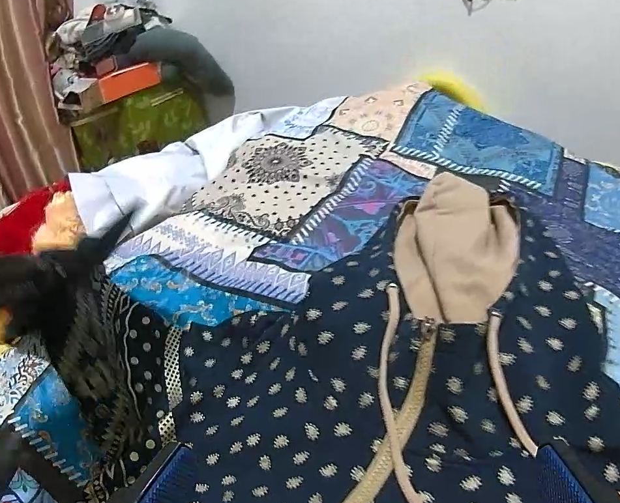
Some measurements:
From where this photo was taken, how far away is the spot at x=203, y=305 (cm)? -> around 42.3 cm
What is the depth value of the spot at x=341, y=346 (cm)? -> around 29.7 cm
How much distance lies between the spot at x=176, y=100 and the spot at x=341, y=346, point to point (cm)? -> around 155.2 cm
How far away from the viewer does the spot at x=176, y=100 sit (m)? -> around 1.539 m
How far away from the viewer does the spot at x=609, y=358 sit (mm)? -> around 232 mm
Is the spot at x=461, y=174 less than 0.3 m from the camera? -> no
